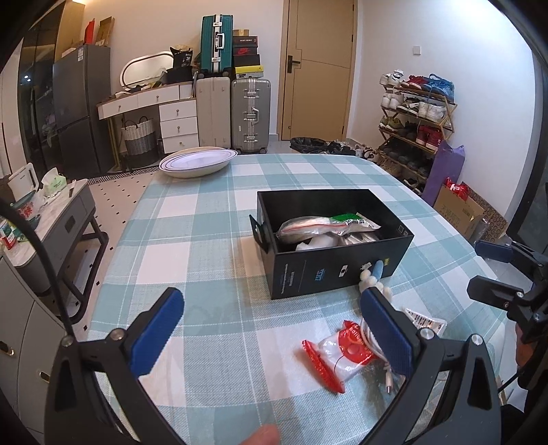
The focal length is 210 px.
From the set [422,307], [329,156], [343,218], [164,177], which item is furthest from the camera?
[329,156]

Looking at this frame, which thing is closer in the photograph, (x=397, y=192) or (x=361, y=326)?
(x=361, y=326)

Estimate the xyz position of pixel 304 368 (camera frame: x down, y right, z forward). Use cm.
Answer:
(13.4, 3.0, 16.6)

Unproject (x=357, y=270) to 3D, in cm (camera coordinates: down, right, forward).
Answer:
(5.0, 9.9, 22.8)

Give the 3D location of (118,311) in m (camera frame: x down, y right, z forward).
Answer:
(0.101, -0.186, 0.188)

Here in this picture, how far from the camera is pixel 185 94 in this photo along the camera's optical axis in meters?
1.451

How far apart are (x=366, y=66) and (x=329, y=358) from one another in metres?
2.776

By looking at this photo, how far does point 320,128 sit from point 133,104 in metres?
2.123

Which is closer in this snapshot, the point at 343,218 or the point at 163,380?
the point at 163,380

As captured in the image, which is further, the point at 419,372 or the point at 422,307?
the point at 422,307

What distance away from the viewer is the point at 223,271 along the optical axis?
259 mm

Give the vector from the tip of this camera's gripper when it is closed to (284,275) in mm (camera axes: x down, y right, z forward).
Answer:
(13, 11, 74)

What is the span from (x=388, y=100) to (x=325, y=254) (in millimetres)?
1818

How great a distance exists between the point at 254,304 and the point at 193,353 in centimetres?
8.7

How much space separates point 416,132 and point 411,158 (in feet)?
0.740

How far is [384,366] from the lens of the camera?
0.159 metres

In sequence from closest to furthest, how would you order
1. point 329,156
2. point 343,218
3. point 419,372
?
1. point 419,372
2. point 343,218
3. point 329,156

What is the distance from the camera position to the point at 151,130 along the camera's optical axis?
1.611m

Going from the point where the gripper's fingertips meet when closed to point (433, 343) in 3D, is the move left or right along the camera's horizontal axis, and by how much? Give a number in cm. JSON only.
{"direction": "right", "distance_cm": 6.5}

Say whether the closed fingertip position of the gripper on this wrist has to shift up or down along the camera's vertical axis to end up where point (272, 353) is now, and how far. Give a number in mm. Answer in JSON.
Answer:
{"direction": "down", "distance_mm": 87}

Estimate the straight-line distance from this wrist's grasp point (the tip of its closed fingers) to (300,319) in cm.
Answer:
10.7

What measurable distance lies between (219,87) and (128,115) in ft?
3.543

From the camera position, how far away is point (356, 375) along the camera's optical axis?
155 millimetres

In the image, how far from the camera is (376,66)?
1.602 metres

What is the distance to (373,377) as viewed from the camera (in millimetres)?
151

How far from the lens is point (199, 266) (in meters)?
0.262

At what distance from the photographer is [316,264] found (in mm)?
204
